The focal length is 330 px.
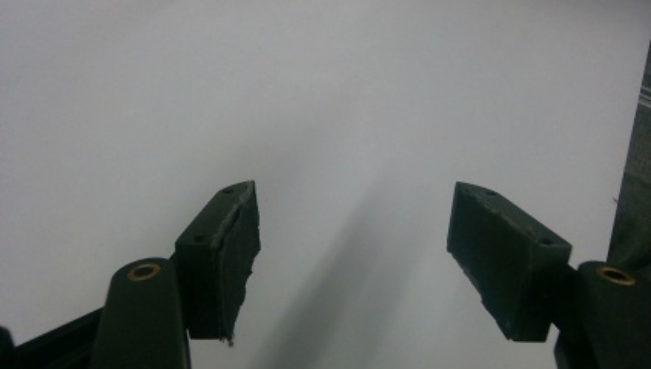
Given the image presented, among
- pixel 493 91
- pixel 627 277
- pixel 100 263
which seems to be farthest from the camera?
pixel 493 91

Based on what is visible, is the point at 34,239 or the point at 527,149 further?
the point at 527,149

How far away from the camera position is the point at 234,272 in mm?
79

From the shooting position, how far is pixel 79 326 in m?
0.06

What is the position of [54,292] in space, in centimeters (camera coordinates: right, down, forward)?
(-12.3, 4.9, 15.0)

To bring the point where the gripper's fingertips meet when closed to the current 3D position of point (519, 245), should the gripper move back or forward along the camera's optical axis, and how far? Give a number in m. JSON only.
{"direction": "back", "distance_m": 0.040}

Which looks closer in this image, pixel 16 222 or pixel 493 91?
pixel 16 222

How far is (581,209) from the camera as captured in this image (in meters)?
0.18

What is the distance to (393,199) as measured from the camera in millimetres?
180

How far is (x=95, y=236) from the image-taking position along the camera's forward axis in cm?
16.2

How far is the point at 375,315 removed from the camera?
15.4cm

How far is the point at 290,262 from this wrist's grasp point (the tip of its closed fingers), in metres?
0.06

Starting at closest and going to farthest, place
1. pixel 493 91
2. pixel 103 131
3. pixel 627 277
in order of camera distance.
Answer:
pixel 627 277
pixel 103 131
pixel 493 91

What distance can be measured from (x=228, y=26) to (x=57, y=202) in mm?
150

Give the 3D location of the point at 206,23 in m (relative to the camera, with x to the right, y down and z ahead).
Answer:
(-0.083, -0.112, 0.231)

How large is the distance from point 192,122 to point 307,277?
112mm

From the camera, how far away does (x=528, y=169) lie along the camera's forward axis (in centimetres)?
19.4

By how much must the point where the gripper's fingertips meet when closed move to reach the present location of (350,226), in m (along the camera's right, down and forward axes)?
(0.003, 0.014, 0.059)

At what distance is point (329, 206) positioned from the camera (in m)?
0.18

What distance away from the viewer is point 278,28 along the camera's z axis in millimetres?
233

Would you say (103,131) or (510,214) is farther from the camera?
(103,131)

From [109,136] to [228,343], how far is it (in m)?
0.13

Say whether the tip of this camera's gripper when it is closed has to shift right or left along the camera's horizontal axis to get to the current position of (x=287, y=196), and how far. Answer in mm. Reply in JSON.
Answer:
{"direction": "left", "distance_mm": 30}

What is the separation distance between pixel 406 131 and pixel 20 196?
0.21m

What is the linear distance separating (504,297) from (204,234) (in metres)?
0.07

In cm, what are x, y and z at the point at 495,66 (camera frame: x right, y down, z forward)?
(11.7, -8.1, 22.9)
